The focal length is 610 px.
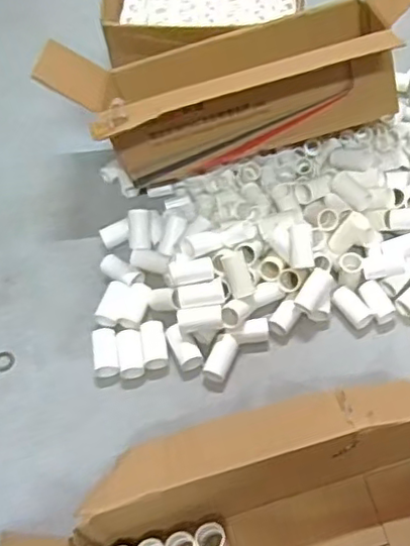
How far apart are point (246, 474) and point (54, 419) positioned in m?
0.27

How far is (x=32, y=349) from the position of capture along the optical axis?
814 millimetres

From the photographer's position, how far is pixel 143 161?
83.6cm

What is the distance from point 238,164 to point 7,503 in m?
0.53

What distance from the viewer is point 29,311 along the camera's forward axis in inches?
33.31

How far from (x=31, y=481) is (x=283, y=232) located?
411 millimetres

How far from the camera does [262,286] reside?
790mm

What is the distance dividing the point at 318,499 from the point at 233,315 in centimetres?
23.6

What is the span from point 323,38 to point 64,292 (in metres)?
0.51

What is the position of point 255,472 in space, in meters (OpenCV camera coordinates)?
(0.051, 0.198, 0.593)

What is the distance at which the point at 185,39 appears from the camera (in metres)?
0.97

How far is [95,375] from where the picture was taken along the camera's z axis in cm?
77.9

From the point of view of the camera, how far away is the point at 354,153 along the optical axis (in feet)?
2.65

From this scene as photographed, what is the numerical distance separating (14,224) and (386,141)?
0.54 meters

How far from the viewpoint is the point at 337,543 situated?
628mm

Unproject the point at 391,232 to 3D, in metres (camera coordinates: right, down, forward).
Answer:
(0.254, -0.054, 0.809)

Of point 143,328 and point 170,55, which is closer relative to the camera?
point 143,328

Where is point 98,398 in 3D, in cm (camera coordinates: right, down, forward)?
(-12.4, 15.3, 76.4)

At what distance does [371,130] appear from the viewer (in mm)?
892
